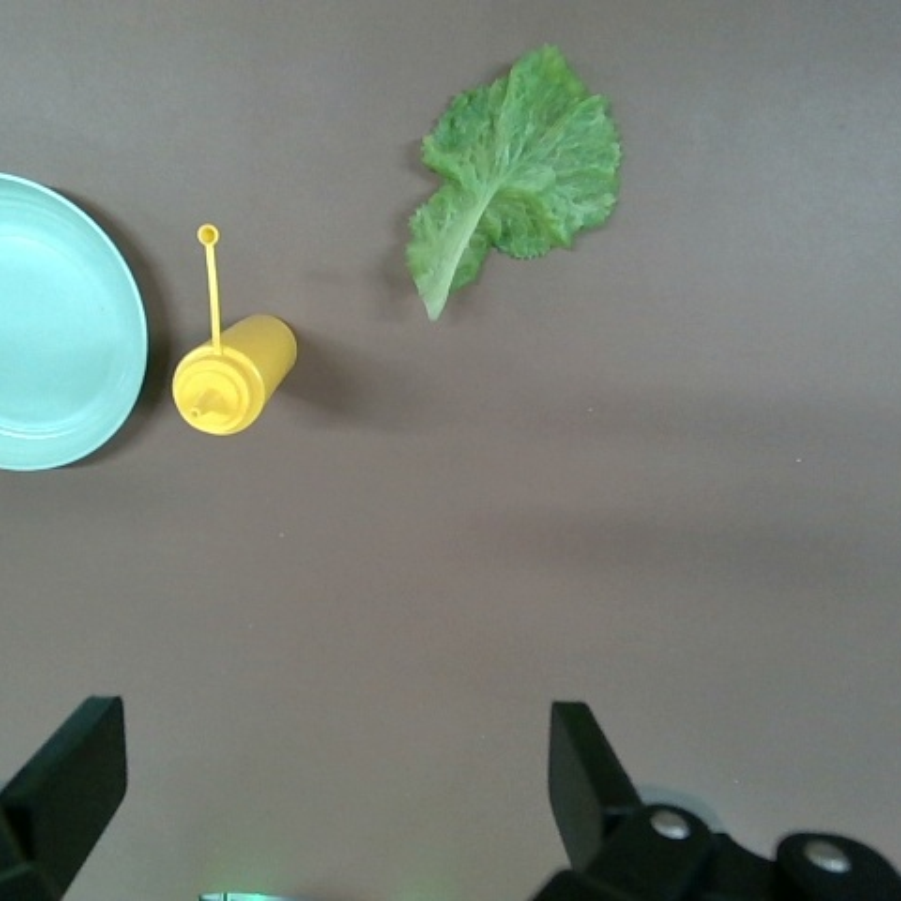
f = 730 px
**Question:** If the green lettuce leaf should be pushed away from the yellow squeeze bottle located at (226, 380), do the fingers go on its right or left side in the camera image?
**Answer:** left

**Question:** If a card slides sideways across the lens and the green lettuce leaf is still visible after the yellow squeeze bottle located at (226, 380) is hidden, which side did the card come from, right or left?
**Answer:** left

